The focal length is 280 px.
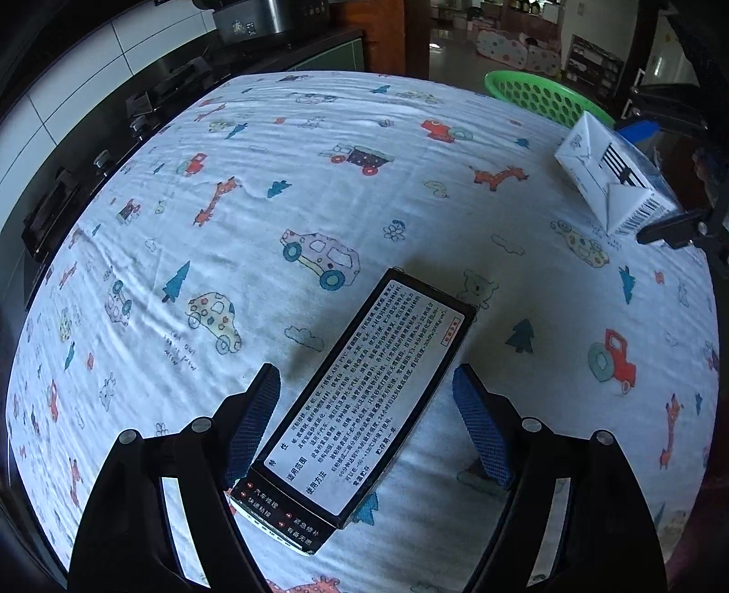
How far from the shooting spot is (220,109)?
0.284 m

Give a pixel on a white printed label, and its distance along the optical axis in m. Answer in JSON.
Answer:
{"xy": [364, 402], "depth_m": 0.100}

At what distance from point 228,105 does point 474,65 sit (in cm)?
323.0

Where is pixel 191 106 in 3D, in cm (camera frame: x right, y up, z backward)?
(-29.3, 31.3, -32.2)

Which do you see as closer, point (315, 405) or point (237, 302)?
point (315, 405)

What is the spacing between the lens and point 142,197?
0.211 metres

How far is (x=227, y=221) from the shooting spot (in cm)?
17.4

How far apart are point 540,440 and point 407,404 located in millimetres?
50

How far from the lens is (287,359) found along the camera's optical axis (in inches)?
5.05

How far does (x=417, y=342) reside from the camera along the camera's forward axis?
4.23 inches

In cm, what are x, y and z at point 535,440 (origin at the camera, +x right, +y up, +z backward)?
(4.9, -4.2, -6.3)

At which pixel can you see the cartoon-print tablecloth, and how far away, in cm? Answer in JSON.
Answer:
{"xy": [273, 182], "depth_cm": 18.8}

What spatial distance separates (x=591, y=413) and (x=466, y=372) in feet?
0.270

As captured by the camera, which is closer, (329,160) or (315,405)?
(315,405)

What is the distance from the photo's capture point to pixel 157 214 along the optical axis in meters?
0.192

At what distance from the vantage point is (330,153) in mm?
197

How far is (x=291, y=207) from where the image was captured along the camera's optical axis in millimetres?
173
